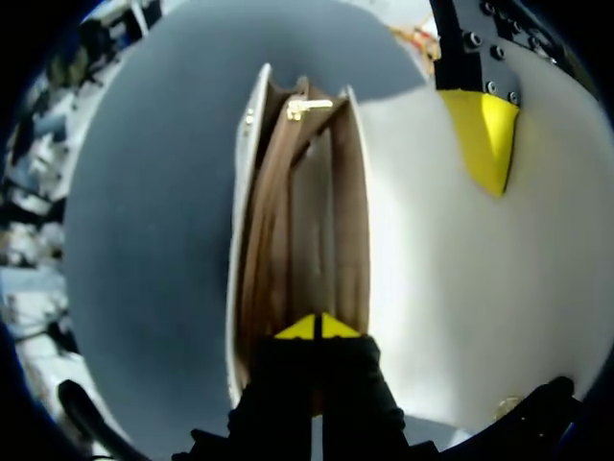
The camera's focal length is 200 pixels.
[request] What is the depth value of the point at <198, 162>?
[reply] That's 0.177 m.
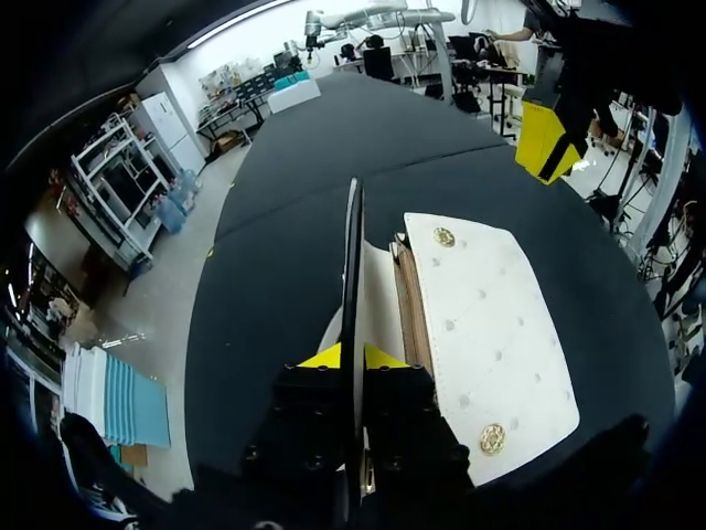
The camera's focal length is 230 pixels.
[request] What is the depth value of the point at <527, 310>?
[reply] That's 0.192 m.
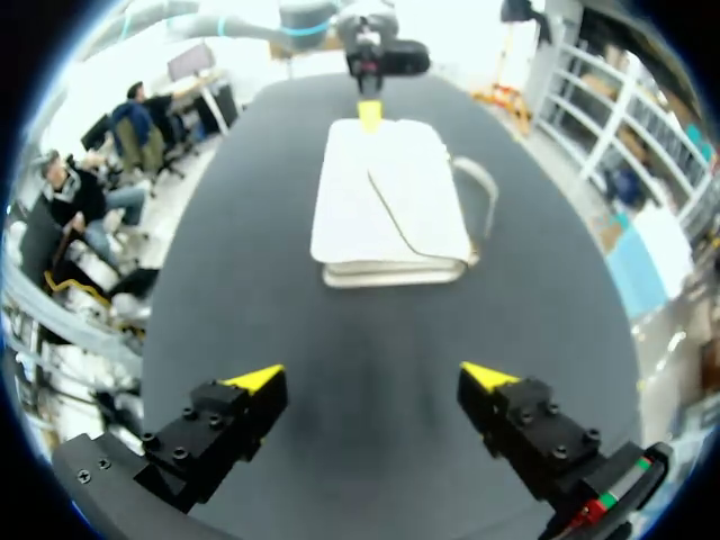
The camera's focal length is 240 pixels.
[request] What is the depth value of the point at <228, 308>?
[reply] That's 0.216 m.
